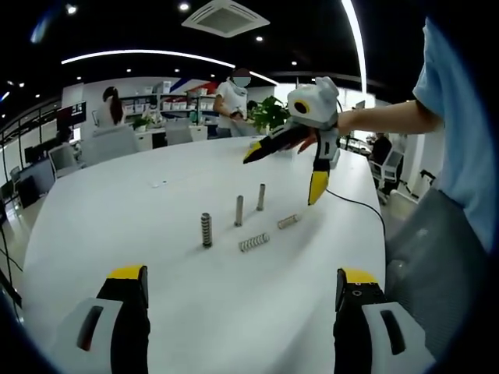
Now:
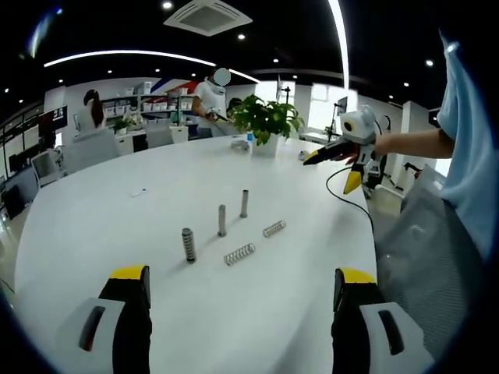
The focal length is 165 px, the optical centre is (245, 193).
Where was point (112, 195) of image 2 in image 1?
[132, 185]
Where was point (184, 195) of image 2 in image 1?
[203, 188]
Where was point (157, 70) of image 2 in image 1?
[177, 70]
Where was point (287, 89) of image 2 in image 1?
hidden
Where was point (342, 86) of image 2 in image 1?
[360, 89]
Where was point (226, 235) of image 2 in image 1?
[242, 225]
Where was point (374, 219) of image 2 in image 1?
[387, 222]
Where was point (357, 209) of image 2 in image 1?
[369, 210]
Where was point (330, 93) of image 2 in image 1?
[348, 96]
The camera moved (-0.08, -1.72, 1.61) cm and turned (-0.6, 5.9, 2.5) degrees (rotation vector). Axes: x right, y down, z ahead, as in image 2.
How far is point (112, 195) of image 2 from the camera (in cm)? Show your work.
In image 1: (132, 185)
Lens distortion: too large to triangulate
Depth: about 37.0 cm
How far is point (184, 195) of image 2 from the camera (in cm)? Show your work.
In image 1: (203, 188)
Lens distortion: small
Without the rotation = (203, 188) rotated by (0.6, -5.9, -2.5) degrees = (184, 188)
Parallax in y = 188 - 195 = -7 px, too small to triangulate
Depth: about 40.6 cm
